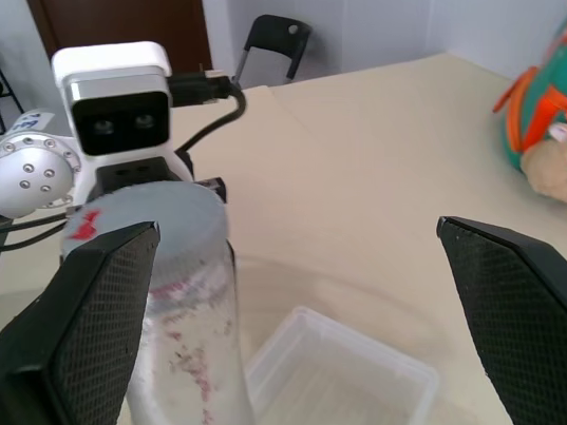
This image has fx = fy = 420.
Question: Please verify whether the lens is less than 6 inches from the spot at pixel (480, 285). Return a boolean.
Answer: True

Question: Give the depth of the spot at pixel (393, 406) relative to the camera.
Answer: 11.0 inches

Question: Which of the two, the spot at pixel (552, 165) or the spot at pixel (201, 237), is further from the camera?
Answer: The spot at pixel (552, 165)

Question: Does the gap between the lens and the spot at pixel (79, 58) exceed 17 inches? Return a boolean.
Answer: False

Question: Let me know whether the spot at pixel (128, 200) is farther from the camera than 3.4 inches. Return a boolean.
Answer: True

